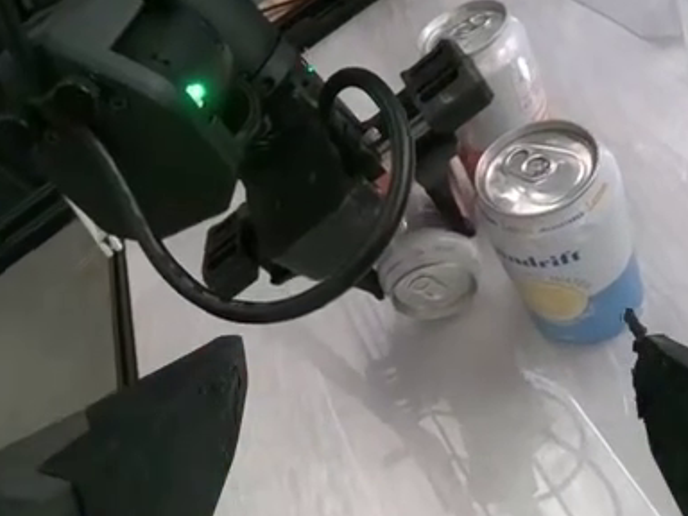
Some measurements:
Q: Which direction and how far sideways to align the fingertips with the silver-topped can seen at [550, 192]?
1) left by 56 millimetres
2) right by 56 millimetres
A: 2)
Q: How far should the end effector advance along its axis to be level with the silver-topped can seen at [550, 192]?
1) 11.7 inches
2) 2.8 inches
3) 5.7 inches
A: 3)
